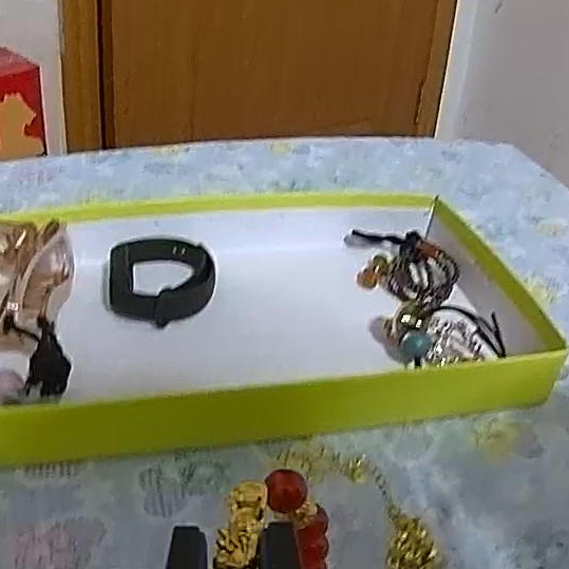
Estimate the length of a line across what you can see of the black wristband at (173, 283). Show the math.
Physical size: about 5.1 cm
Endpoints: (109, 283), (214, 283)
Apparent size = 214 - 109 = 105 px
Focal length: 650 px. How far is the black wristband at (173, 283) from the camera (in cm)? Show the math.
Depth = focal length * physical size / apparent size = 650 * 5.1 / 105 = 31.6 cm
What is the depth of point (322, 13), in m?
1.099
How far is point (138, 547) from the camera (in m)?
0.219
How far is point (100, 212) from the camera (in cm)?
34.0
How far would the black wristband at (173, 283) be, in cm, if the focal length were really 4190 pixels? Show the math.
Depth = focal length * physical size / apparent size = 4190 * 5.1 / 105 = 203.5 cm
